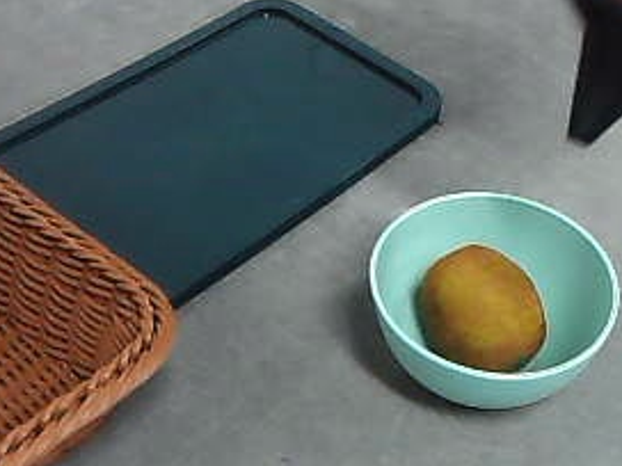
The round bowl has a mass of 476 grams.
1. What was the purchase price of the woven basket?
The price of the basket cannot be determined from the photo.
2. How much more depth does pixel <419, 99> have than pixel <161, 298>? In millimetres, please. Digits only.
199
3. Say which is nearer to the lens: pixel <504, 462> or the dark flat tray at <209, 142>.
pixel <504, 462>
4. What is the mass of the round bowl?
476 grams
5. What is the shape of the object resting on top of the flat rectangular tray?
The tray is empty.
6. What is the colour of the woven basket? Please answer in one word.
Brown
